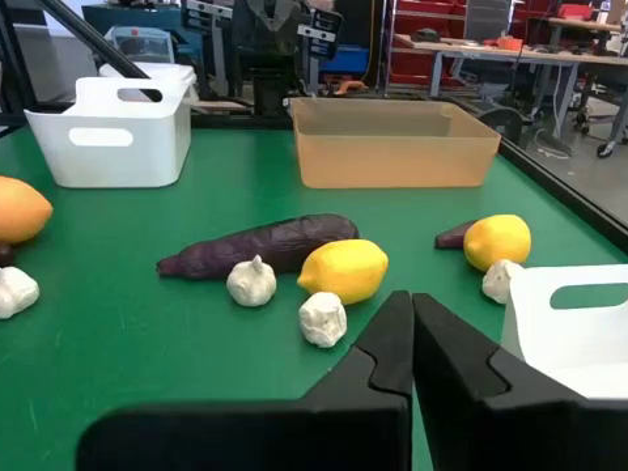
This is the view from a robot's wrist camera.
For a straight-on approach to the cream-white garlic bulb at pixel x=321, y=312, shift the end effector 44 mm left and 87 mm down.
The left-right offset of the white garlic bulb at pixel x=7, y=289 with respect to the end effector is 256 mm left.
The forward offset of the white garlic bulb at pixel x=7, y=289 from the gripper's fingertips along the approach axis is 155 mm.
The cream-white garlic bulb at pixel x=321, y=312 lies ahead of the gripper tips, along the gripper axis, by 146 mm.
